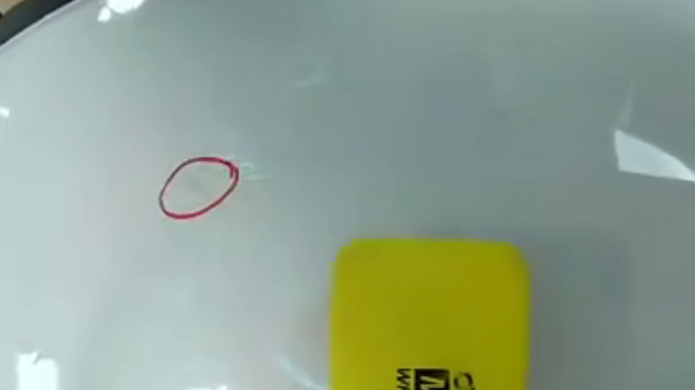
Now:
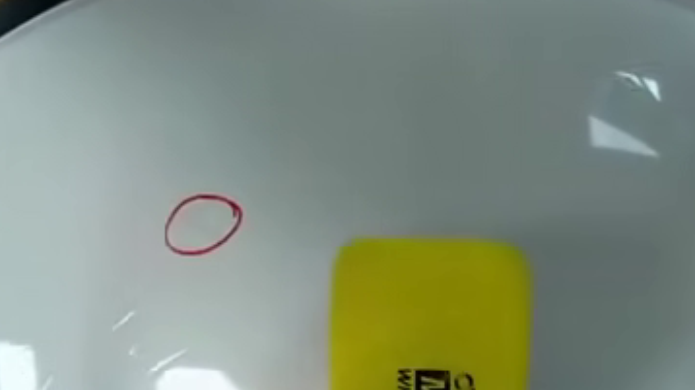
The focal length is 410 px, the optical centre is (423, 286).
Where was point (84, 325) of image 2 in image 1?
[71, 294]
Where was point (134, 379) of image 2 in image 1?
[114, 352]
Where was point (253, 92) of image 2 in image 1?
[261, 60]
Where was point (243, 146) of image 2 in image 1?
[246, 111]
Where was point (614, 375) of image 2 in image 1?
[649, 365]
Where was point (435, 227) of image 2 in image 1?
[446, 191]
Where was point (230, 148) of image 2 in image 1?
[232, 113]
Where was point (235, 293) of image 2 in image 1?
[224, 260]
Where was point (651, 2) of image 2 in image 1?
out of view
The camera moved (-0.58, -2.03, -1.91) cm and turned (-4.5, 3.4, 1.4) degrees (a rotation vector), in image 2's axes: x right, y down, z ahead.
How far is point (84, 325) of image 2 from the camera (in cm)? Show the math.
Same point in image 1: (71, 294)
Lens distortion: too large to triangulate
Estimated depth ≈ 13.9 cm
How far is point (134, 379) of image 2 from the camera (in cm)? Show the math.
Same point in image 1: (114, 352)
Lens distortion: too large to triangulate
Estimated depth ≈ 14.0 cm
